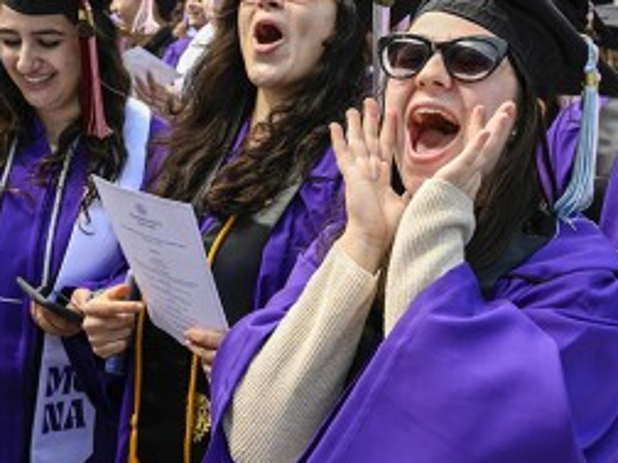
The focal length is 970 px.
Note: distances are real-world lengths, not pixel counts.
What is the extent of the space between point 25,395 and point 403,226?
166cm

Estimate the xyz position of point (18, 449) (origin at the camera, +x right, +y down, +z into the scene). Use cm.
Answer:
(-79, 60, 275)

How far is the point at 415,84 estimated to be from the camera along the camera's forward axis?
1.65 meters

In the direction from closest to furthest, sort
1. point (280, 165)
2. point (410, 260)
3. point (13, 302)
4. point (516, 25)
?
point (410, 260), point (516, 25), point (280, 165), point (13, 302)

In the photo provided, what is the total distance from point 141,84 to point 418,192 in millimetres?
2520

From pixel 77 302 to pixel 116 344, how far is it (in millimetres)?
167

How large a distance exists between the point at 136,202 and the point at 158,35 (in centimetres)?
660

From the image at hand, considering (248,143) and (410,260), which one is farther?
(248,143)

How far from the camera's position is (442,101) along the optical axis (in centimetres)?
162

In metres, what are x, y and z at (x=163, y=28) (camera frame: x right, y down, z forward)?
(-1.29, -1.82, 8.62)

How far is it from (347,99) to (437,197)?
3.42ft

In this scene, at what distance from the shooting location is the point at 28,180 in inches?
111

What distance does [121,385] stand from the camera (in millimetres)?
2740

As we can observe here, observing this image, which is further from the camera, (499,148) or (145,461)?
(145,461)

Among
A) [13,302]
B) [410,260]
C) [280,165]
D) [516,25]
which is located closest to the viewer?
[410,260]

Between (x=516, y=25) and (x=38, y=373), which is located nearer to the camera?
(x=516, y=25)

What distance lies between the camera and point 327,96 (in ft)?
7.92

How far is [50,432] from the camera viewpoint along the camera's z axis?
2720 mm

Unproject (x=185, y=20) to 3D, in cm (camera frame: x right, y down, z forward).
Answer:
(-139, -238, 1087)

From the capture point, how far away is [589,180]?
1712 mm

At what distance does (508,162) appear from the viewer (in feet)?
5.32

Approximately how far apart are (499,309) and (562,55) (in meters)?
0.62

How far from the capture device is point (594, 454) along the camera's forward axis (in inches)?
56.6
